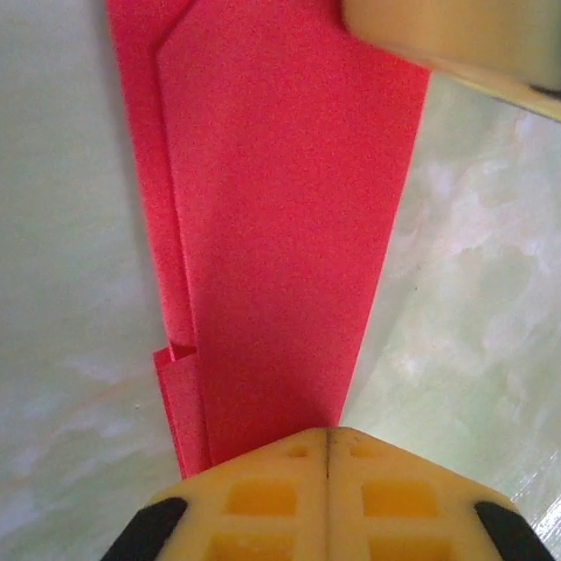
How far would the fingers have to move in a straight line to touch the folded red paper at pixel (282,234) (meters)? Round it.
0.04 meters.
